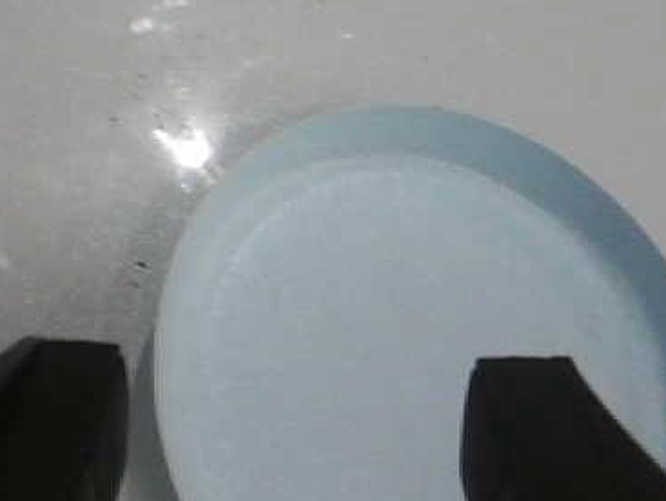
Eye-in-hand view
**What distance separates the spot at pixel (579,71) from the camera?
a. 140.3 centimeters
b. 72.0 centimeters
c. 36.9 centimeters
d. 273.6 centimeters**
c

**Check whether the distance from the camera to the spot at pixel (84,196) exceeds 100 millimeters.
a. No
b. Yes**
b

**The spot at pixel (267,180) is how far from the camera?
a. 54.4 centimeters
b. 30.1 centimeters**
b

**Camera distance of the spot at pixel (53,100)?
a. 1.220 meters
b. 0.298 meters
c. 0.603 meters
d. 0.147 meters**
b

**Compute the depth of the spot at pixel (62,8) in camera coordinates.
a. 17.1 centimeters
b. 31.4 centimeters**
b

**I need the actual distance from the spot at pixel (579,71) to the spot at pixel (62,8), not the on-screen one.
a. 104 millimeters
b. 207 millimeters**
b

